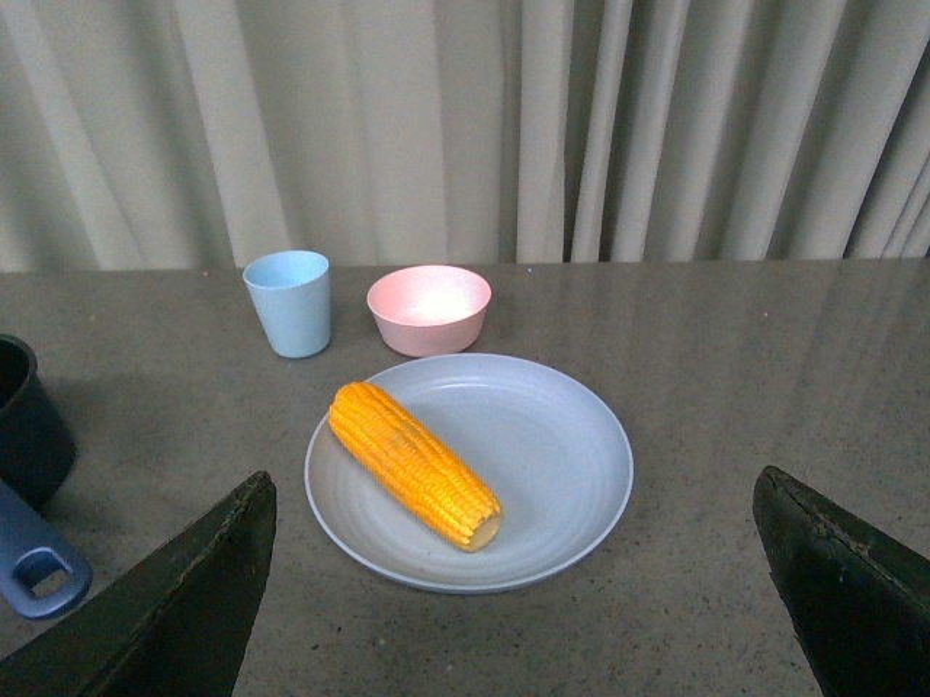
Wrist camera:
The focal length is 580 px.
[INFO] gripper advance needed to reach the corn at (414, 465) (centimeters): 20.9
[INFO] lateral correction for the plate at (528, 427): right
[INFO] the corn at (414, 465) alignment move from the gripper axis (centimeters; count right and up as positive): (-4.1, -17.7)
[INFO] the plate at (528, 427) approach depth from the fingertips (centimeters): 29.3
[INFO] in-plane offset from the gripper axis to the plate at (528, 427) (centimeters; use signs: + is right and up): (4.0, -20.9)
